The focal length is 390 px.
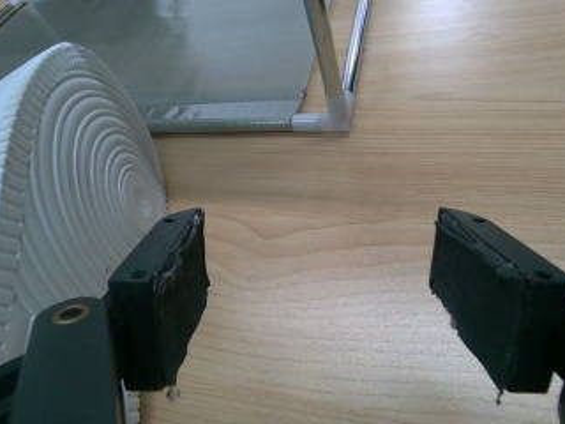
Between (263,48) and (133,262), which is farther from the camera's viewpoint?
(263,48)

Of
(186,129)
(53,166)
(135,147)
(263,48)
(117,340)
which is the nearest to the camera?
(117,340)

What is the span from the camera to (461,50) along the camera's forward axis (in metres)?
0.252

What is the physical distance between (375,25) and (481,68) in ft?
0.296

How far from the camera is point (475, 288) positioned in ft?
0.261

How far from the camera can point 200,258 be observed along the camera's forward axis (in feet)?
0.305

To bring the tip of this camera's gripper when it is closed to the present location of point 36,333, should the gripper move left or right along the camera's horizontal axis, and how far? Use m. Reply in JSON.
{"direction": "left", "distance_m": 0.049}

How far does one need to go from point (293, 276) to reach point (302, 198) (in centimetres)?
4.7

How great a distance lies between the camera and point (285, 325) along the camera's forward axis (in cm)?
17.7

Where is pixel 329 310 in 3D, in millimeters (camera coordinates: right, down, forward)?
(22, 45, 176)

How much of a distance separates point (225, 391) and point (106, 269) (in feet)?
0.239

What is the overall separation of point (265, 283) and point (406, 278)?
0.222ft

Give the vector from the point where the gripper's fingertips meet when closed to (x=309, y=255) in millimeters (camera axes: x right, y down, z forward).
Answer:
(4, 15, 82)

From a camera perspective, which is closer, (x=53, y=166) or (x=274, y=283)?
(x=53, y=166)

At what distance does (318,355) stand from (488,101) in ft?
0.571

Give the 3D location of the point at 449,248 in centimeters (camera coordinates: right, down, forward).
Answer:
(3.9, 0.9, 8.9)

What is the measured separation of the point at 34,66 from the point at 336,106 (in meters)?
0.148

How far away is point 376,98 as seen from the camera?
24.6cm

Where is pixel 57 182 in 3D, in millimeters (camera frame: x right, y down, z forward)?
(-83, -11, 141)

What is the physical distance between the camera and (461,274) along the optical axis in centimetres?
8.5

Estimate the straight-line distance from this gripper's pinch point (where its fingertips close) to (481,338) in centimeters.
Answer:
5.0

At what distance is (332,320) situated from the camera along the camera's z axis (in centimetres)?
17.3

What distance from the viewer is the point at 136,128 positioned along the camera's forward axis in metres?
0.222

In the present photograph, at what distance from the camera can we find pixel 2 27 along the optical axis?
479mm

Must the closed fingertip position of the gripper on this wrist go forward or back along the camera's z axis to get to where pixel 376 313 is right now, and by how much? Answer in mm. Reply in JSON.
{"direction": "forward", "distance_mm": 57}

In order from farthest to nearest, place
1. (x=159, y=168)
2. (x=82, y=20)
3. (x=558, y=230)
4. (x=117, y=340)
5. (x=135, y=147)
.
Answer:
(x=82, y=20) → (x=159, y=168) → (x=135, y=147) → (x=558, y=230) → (x=117, y=340)

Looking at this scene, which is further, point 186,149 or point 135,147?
point 186,149
